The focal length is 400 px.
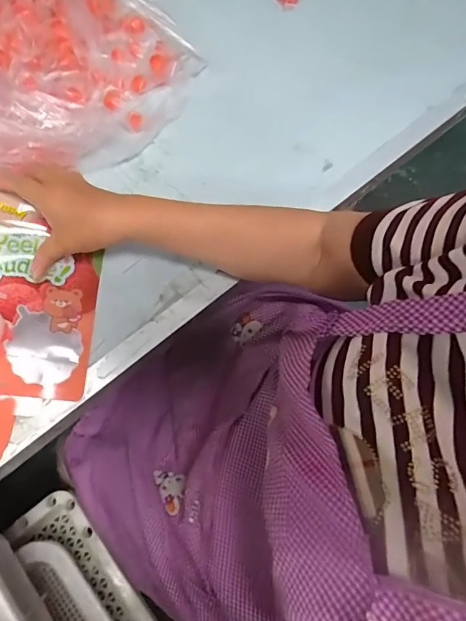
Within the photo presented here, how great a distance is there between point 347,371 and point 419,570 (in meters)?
0.105

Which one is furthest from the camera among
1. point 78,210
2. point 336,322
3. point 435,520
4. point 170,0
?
point 170,0

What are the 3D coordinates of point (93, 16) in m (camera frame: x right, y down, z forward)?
(-0.197, -0.412, 0.526)

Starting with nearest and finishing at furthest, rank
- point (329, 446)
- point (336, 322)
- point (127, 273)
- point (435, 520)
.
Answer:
point (435, 520), point (329, 446), point (336, 322), point (127, 273)

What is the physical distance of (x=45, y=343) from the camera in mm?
378

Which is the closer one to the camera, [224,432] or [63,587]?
[224,432]

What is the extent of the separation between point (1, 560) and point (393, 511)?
1.343 ft

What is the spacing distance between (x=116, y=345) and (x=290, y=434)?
20.5 centimetres

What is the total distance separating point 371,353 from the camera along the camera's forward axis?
266mm

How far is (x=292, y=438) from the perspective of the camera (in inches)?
11.12

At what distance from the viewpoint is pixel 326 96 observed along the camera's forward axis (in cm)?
121.4

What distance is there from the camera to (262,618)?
351mm

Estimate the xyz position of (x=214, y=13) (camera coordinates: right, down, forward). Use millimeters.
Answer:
(-48, -666, 883)

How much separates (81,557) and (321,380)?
1.533ft

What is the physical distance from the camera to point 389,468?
0.238 m

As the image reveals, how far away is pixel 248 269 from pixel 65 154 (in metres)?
0.236

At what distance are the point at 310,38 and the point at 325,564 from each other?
3.727 ft

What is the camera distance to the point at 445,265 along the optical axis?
281 mm

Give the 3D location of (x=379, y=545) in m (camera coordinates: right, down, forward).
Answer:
(0.069, 0.115, 0.218)

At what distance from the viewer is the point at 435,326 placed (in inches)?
10.12

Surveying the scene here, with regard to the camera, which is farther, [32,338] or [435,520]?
[32,338]

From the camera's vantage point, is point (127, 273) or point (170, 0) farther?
point (170, 0)

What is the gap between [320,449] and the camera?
259 mm
